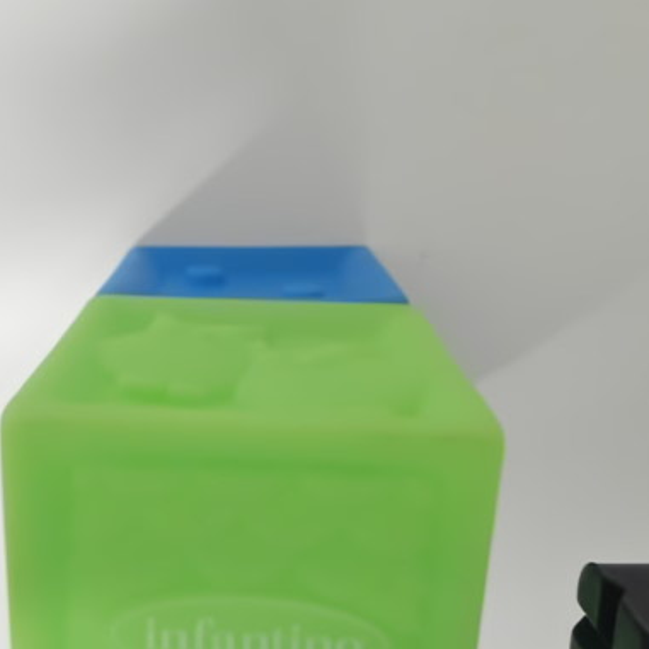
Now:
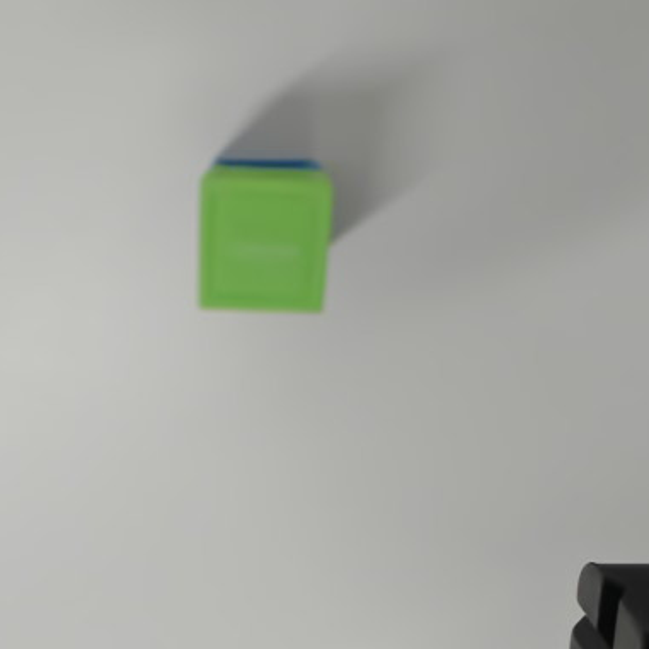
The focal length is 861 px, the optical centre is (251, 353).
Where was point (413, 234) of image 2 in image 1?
[593, 411]
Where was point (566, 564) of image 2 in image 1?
out of view
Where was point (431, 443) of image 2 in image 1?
out of view
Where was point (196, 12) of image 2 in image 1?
out of view
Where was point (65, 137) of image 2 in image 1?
out of view
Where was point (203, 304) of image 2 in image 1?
out of view
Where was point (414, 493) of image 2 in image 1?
out of view
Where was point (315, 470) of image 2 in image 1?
out of view
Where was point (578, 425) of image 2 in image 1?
out of view
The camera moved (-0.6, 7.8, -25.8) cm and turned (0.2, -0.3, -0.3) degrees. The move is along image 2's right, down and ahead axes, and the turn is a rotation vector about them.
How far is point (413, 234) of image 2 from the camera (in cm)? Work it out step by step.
Same point in image 1: (593, 411)
Lens distortion: small
Without the rotation = (593, 411) rotated by (-0.2, 0.3, 0.3) degrees = (598, 416)
Disparity in x = 598 - 413 = 185 px
Pixels from centre = 598 - 251 = 347 px
Depth = (focal length * move right - pixels from centre * move ahead) / disparity = (861 * (-0.6) - 347 * (-25.8)) / 185 = (-516.6 - (-8952.6)) / 185 = 8436 / 185 = 45.6 cm
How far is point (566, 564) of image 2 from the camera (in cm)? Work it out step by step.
Same point in image 1: out of view, so can't triangulate
Depth ≈ 51.1 cm
